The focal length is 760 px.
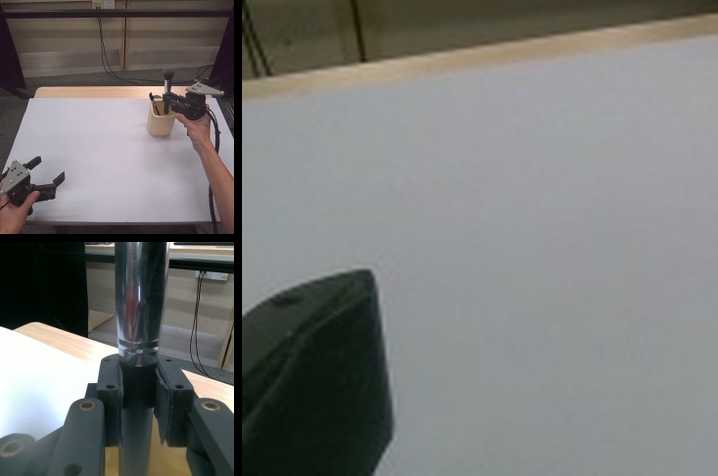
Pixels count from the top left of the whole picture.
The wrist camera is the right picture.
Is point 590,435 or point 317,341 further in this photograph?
point 590,435

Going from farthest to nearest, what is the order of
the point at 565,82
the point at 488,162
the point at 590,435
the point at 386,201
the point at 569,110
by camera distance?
the point at 565,82, the point at 569,110, the point at 488,162, the point at 386,201, the point at 590,435

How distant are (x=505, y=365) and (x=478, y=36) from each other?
1.497 meters

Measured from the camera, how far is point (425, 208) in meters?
0.341

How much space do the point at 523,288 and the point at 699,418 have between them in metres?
0.089

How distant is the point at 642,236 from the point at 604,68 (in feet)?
0.643

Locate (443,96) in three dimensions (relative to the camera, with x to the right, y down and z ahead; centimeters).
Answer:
(-1.8, -8.0, 44.5)

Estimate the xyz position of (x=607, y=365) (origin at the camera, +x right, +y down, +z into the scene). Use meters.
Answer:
(0.042, 0.042, 0.246)

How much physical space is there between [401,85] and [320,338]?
1.282 ft

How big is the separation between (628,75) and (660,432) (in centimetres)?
29.3

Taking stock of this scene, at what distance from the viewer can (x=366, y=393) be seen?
0.091 meters

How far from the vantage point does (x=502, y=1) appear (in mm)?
1649

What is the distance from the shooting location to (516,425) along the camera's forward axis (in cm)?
22.9

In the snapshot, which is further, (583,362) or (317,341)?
(583,362)

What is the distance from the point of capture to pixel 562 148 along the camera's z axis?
0.382 meters

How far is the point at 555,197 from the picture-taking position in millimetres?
342

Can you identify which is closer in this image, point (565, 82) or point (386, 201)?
point (386, 201)

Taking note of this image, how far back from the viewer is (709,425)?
0.219m

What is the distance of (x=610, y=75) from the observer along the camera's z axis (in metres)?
0.464

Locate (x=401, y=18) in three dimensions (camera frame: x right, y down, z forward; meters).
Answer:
(-0.146, -0.436, 1.601)

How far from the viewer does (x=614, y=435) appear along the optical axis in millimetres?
221

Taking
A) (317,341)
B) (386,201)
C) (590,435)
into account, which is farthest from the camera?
(386,201)

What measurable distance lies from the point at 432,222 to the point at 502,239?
0.109ft
